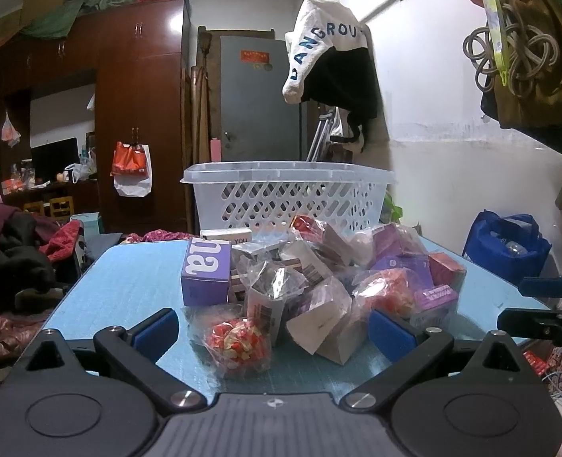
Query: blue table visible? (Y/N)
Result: Y
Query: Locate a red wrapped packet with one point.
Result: (239, 341)
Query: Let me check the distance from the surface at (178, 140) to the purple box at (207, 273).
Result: ~2276 millimetres
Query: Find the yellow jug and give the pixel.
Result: no yellow jug visible
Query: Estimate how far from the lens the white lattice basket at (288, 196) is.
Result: ~357 millimetres
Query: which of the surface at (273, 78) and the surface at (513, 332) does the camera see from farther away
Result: the surface at (273, 78)
